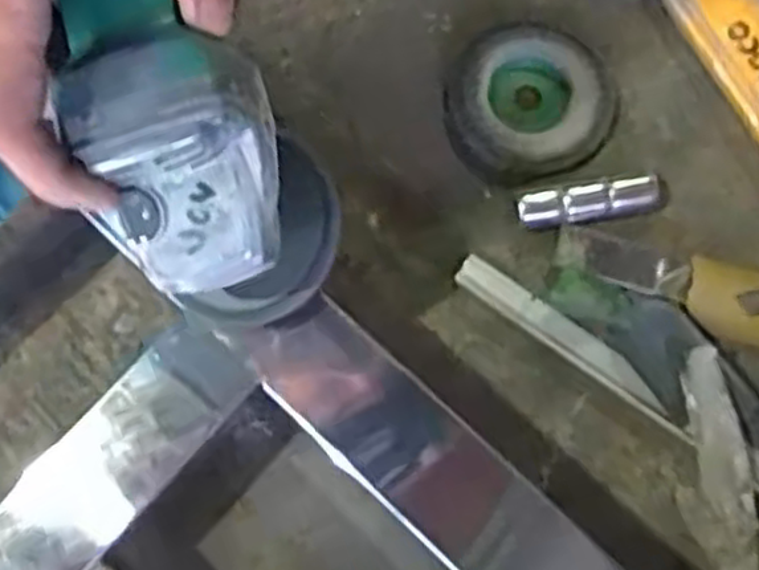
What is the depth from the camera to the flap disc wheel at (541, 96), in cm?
51.3
